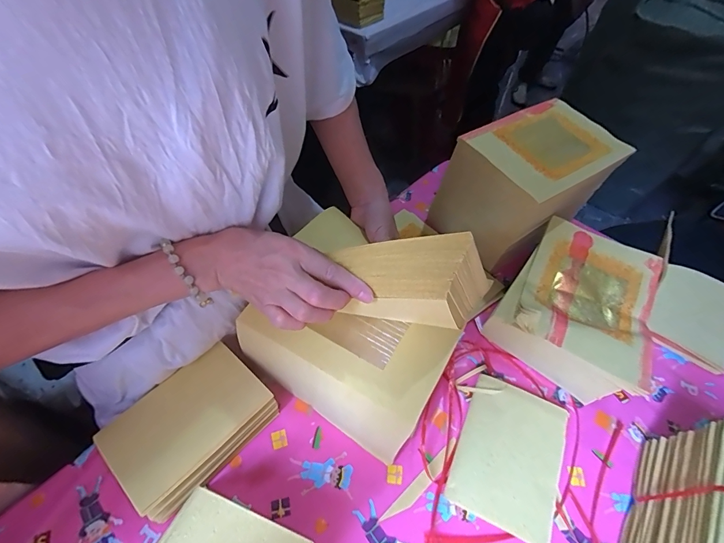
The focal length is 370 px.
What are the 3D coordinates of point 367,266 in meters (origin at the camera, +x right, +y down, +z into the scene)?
(0.005, -0.004, 0.335)

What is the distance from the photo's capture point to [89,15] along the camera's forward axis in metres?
0.16

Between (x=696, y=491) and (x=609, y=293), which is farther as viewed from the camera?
(x=609, y=293)

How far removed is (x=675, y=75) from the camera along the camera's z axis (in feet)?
4.33

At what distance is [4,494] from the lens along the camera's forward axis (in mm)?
394

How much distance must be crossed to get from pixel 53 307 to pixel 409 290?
28.6 centimetres

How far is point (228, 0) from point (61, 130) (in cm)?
11.2

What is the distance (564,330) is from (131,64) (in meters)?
0.47

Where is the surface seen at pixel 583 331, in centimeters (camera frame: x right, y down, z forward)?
(27.0, 7.4, 44.6)

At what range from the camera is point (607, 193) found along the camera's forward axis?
5.866ft

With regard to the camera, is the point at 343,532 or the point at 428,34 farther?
the point at 428,34

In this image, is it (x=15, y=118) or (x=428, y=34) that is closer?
(x=15, y=118)

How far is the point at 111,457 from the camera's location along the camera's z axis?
38.1 cm

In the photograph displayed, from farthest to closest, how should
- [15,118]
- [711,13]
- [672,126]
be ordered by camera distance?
1. [672,126]
2. [711,13]
3. [15,118]

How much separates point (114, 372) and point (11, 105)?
1.048 ft

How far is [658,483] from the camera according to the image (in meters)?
0.40

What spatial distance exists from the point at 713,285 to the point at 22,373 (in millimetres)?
1212

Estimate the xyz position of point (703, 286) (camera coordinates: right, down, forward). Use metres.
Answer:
(0.548, 0.024, 0.587)

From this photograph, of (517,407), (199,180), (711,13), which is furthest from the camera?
(711,13)

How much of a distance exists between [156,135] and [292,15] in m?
0.14

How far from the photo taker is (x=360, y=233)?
0.49 metres

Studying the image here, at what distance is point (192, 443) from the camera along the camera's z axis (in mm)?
391

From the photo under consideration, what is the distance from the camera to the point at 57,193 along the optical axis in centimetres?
19.9
